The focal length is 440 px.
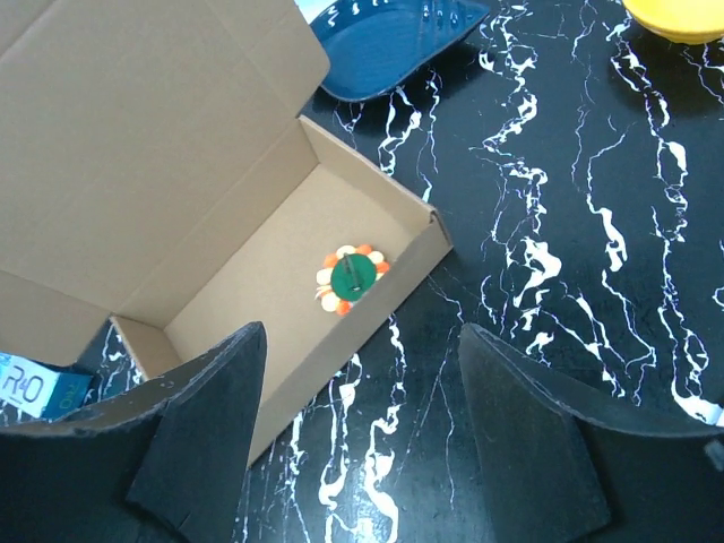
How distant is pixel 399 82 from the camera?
42.6cm

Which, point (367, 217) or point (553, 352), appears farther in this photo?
point (367, 217)

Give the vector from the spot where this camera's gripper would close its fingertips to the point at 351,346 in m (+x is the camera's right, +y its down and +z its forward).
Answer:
(-0.011, 0.038, 0.215)

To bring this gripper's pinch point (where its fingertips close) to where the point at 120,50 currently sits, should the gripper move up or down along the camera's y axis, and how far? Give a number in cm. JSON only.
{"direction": "up", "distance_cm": 16.9}

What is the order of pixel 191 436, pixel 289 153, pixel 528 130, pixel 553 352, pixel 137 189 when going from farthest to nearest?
pixel 289 153, pixel 528 130, pixel 137 189, pixel 553 352, pixel 191 436

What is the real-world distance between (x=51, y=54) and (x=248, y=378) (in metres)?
0.266

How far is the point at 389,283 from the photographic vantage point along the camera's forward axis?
343 mm

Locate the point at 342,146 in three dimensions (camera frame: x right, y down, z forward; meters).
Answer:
(-0.021, -0.110, 0.377)

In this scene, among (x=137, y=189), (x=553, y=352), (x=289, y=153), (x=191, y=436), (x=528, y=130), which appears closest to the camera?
(x=191, y=436)

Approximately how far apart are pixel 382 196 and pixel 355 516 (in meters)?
0.257

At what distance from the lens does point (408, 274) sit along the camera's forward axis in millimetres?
353

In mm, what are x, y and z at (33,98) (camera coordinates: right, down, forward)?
(-208, -111, 274)

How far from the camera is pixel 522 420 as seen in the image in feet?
0.298

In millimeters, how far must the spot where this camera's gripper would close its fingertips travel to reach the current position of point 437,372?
211

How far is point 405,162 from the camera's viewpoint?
0.426 metres

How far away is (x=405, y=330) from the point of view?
36.6cm

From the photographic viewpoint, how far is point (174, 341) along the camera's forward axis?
0.452 metres

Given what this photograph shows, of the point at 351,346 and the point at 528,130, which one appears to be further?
the point at 528,130

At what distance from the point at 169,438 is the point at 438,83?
443 millimetres

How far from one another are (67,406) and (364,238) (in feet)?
1.185

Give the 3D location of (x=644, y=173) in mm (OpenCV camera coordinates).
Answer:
(214, -79, 338)

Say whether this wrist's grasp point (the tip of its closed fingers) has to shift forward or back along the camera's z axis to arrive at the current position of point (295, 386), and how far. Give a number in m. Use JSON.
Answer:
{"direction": "forward", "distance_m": 0.191}

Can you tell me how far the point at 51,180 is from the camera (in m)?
0.307

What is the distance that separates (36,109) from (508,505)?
33.9 centimetres

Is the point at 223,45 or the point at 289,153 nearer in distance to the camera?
the point at 223,45

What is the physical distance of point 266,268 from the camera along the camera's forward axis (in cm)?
44.2

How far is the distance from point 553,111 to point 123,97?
1.130 feet
